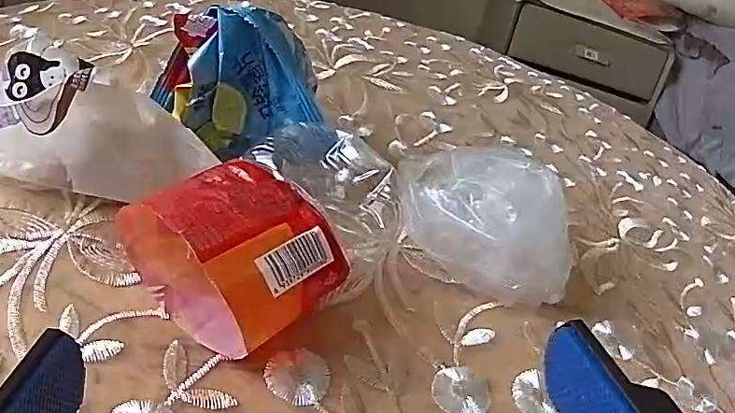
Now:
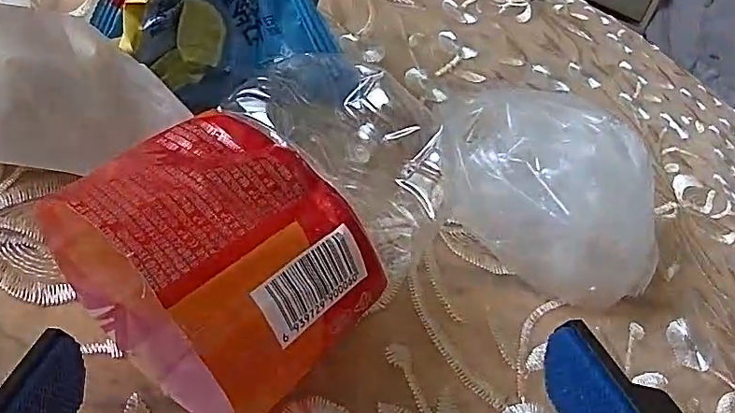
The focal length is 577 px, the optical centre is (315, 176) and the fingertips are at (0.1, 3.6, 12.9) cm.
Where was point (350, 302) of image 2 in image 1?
[321, 276]
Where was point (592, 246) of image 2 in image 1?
[514, 259]
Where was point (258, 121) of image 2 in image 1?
[266, 165]
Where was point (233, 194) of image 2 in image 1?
[246, 204]
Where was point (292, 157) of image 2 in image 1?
[286, 186]
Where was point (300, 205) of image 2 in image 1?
[289, 213]
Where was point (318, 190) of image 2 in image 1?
[302, 206]
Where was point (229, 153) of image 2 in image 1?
[245, 183]
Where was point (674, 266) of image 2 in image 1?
[608, 284]
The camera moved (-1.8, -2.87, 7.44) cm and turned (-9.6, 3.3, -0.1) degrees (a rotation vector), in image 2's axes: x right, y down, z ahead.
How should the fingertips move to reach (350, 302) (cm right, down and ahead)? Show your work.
Match in image 1: (321, 276)
Lens distortion: small
Without the rotation = (321, 276) rotated by (9.6, -3.3, 0.1) degrees = (288, 178)
Shift in y = 178 - 302 = -124 px
Pixels from centre = 178 - 176 = 2 px
Depth = (focal length * move down - pixels from centre * move ahead) / shift = (577 * (-2.87) - 2 * 7.44) / (-124) = (-1655.99 - 14.88) / (-124) = -1670.87 / (-124) = 13.5 cm
Right of the camera = (x - centre x) * depth / focal length = (350 - 315) * 13.5 / 577 = 0.8 cm
Down from the camera = (y - centre y) * depth / focal length = (302 - 176) * 13.5 / 577 = 2.9 cm
Offset = (right, down, depth) - fingertips = (0.8, 2.9, 13.5) - (0.1, 3.6, 12.9) = (0.7, -0.7, 0.6) cm
Is that point where the fingertips would close? maybe
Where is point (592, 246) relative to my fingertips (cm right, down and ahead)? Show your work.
Match in image 1: (514, 259)
Lens distortion: too large to triangulate
Depth by eye: about 17.1 cm
Right of the camera: about 9.0 cm
Down from the camera: about 2.3 cm
Offset = (right, down, depth) - fingertips = (9.0, 2.3, 17.1) - (0.1, 3.6, 12.9) = (8.9, -1.3, 4.2) cm
Is that point where the fingertips would close? no
